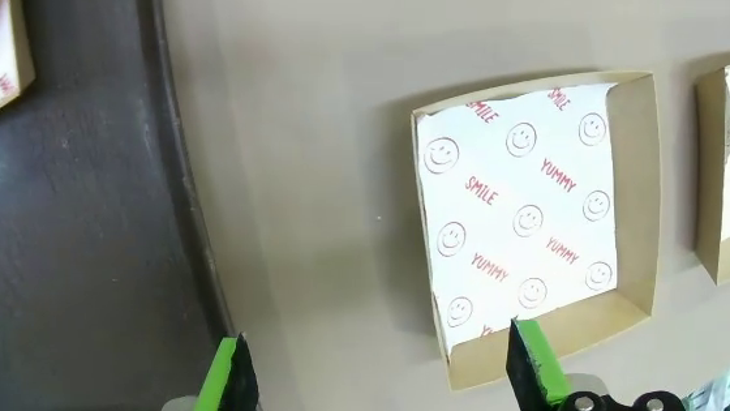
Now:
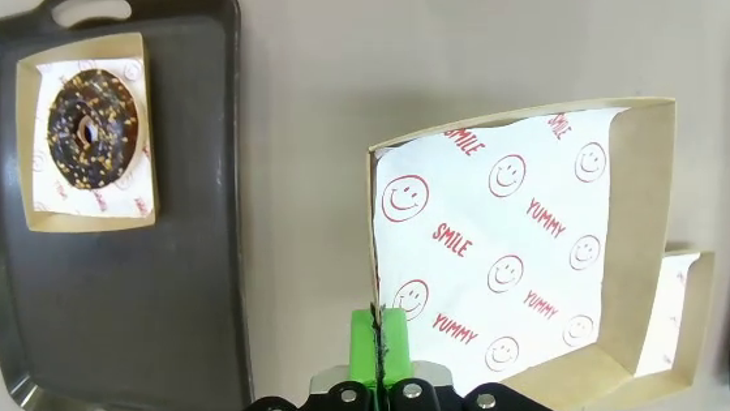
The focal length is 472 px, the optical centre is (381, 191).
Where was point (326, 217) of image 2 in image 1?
[315, 35]
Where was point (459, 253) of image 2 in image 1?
moved
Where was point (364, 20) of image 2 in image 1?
out of view
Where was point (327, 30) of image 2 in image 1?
out of view
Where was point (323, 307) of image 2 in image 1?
[334, 193]
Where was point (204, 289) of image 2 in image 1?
[126, 206]
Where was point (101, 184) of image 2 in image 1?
out of view
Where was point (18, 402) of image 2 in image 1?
out of view
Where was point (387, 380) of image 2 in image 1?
on the gripper
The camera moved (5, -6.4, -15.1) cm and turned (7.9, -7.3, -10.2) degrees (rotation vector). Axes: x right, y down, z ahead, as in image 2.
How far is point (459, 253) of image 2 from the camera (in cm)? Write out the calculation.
Match in image 1: it moved, so can't triangulate
Depth by eye ≈ 15.7 cm
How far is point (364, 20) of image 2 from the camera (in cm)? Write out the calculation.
Match in image 1: out of view, so can't triangulate
Depth by eye ≈ 35.0 cm
